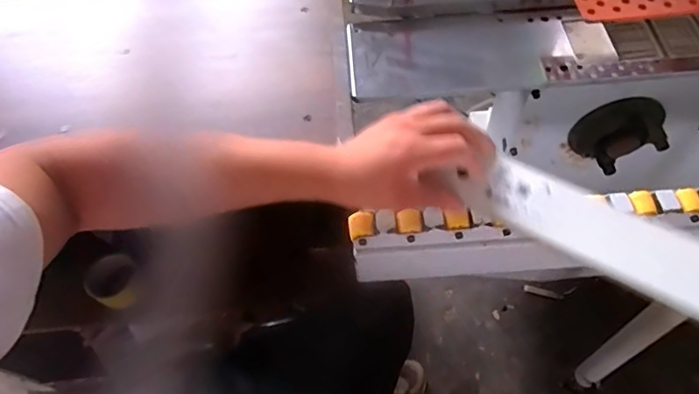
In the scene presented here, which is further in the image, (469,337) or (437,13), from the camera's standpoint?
(469,337)

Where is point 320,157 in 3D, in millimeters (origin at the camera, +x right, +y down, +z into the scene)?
(-26, -36, 450)

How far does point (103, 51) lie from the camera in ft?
2.206

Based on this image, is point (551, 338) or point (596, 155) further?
point (551, 338)

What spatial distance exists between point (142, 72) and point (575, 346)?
1.149 metres

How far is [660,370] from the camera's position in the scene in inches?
46.11

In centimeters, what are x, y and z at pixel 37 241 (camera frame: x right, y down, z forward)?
(-21.9, 3.1, 36.6)

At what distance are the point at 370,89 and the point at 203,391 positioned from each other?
39.8cm

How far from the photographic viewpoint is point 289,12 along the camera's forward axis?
699mm

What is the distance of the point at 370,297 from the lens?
70.6cm

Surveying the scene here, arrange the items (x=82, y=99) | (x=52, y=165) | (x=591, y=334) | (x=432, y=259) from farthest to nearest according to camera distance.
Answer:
(x=591, y=334), (x=82, y=99), (x=432, y=259), (x=52, y=165)

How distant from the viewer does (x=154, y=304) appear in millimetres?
940

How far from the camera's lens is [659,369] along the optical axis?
46.27 inches

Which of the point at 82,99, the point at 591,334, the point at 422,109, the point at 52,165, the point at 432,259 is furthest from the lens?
the point at 591,334

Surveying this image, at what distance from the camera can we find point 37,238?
0.366m

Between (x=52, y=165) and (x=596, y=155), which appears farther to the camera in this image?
(x=596, y=155)

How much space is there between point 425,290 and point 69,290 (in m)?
0.798

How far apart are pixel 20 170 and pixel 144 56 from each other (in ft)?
1.014

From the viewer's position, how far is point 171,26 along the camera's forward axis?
0.682m

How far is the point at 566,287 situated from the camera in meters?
1.302

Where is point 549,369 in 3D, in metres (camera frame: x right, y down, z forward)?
(0.504, 0.433, 1.240)

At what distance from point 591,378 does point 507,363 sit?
0.261 meters

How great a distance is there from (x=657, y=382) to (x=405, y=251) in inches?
39.65
